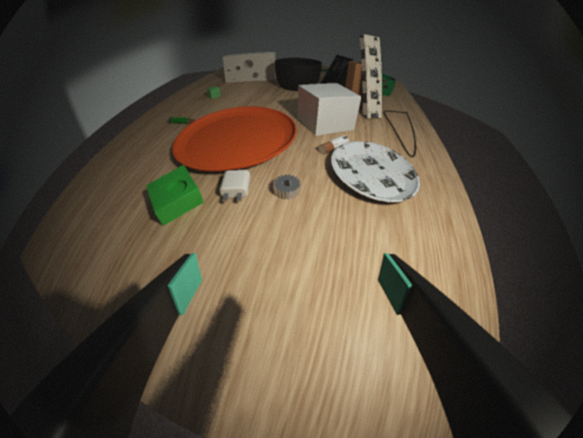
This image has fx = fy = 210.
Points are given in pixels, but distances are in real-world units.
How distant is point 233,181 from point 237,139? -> about 0.159 m
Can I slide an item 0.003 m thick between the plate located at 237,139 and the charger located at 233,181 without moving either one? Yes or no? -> yes
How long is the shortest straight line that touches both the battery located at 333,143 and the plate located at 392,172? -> about 0.010 m
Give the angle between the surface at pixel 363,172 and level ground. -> about 0 degrees
